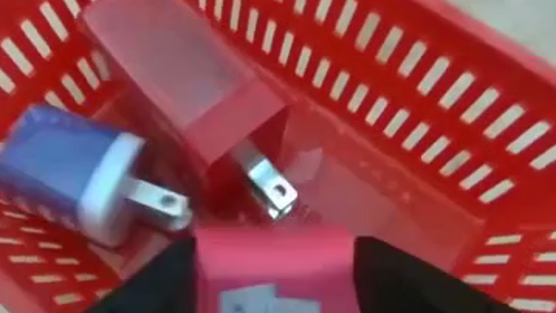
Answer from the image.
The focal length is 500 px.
How do the red charger located at x=273, y=301 and the point at x=552, y=247 compare, which is closer to the camera? The red charger located at x=273, y=301.
Less than 20 centimeters between the lens and the blue charger located at x=72, y=172? Yes.
Let me check the distance from the point at x=456, y=106 to the blue charger located at x=72, y=172. Measure in cm. No need to be exact. 11 centimeters.
How much distance separates the camera from the point at x=456, y=106 in cm? No need to be exact. 15 centimeters.
How far off is the point at x=206, y=59 from whoever took this picture in cm? No need to be exact. 13 centimeters.
Is it the case that the point at x=518, y=231 is closer to the camera than the point at x=527, y=6? Yes.
The point at x=129, y=31 from the red charger located at x=273, y=301, distance in cm? No need to be exact. 8 centimeters.
